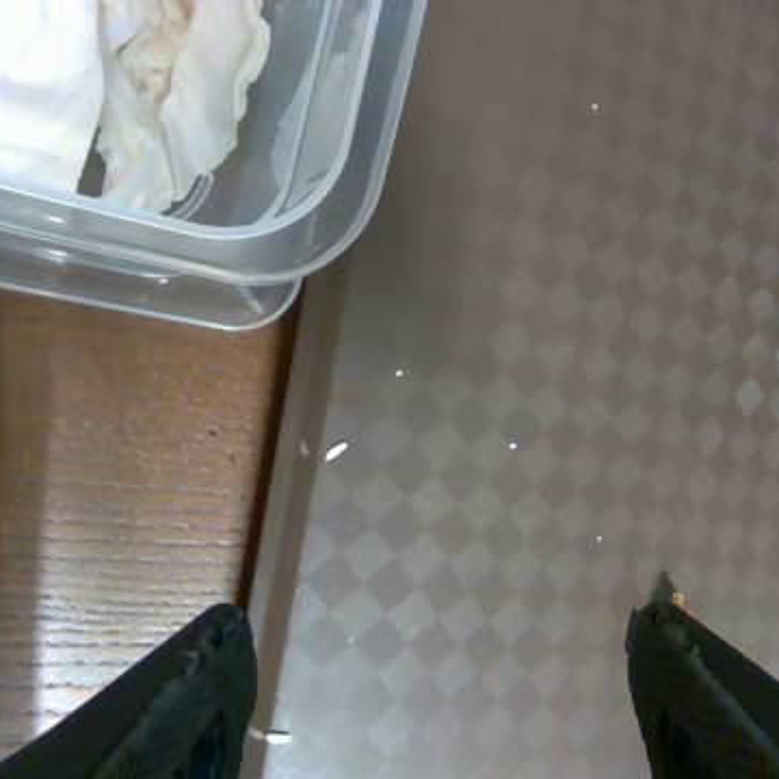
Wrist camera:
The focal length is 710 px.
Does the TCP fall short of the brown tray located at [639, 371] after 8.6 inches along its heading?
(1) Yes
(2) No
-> 2
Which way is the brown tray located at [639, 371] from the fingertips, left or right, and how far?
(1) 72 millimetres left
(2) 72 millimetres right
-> 2
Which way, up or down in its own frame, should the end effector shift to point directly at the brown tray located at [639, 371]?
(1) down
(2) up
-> 1
